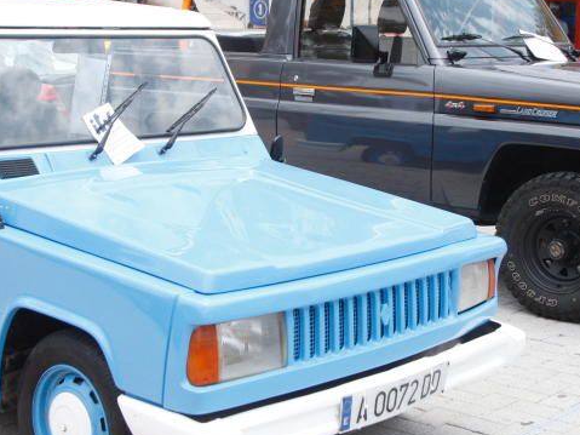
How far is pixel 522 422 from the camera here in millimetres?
5215

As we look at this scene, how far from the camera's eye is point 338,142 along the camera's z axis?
763 cm

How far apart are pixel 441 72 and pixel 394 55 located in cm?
35

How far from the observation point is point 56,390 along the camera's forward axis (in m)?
4.02

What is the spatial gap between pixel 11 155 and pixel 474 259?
186 cm

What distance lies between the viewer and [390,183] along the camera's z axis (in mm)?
7456

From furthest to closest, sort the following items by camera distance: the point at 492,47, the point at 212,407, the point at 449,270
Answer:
the point at 492,47 → the point at 449,270 → the point at 212,407

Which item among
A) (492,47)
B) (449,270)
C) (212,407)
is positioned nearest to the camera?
(212,407)

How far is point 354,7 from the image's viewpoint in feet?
25.1

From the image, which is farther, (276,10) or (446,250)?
(276,10)

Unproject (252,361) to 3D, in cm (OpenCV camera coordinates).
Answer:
(-12, 46, 367)

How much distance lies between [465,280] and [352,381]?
0.76 metres

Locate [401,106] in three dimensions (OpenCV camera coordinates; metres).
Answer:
(0.72, -0.72, 7.30)

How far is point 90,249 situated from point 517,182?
4069 mm

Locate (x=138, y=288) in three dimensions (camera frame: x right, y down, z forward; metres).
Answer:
(-0.48, 0.23, 3.57)

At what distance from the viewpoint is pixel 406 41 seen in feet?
24.0

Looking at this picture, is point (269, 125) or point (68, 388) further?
point (269, 125)

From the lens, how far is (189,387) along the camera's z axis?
11.5 feet

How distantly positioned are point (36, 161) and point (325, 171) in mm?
3542

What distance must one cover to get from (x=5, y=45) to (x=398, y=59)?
3323mm

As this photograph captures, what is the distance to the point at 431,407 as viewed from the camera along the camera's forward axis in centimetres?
536

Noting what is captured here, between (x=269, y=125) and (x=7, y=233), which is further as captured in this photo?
(x=269, y=125)

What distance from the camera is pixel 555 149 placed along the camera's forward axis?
22.8 ft
